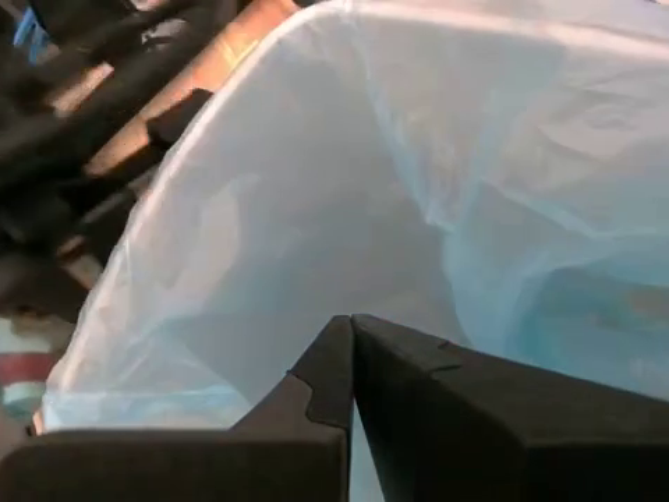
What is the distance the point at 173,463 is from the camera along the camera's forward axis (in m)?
0.04

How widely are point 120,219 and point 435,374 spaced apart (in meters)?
0.16

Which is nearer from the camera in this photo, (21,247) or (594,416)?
(594,416)

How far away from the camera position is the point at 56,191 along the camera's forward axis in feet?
0.56

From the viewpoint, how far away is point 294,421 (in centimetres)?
6.0

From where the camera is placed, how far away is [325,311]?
0.21 metres

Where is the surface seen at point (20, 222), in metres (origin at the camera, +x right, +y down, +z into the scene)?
(-0.120, -0.011, 0.164)

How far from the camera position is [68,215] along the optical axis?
0.17 metres

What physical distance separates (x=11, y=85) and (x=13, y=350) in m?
0.45

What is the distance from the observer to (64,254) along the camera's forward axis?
0.18m

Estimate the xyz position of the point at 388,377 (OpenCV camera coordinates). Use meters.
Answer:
(0.008, 0.020, 0.073)

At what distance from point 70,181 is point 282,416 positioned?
0.526 feet

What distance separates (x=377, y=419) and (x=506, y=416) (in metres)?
0.03

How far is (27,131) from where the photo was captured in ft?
0.45

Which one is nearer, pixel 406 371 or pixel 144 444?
pixel 144 444

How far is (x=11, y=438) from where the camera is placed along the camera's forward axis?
5.137ft

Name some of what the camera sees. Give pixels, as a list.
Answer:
- pale blue bag (275, 209)

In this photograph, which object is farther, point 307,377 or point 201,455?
point 307,377
